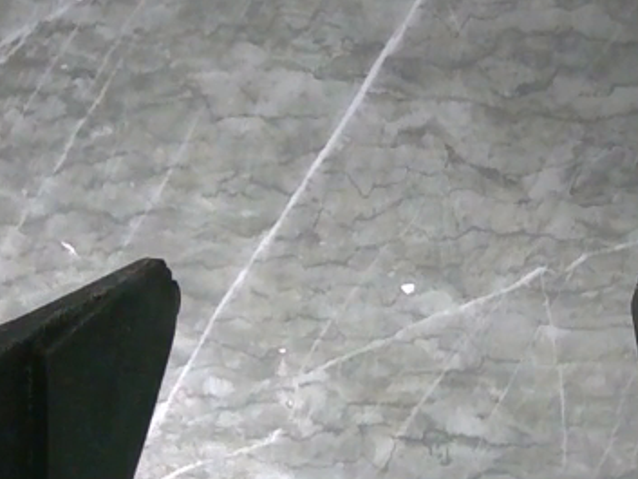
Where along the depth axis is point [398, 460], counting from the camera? 27.4 cm
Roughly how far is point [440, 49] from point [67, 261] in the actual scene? 14.6 cm
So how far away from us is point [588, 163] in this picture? 25.4 cm
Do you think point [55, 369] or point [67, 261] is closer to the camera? point [55, 369]
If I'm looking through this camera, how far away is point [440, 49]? 25.7 cm
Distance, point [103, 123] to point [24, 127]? 2.7 cm
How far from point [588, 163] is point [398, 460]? 12.0 cm
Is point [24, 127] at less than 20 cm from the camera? no
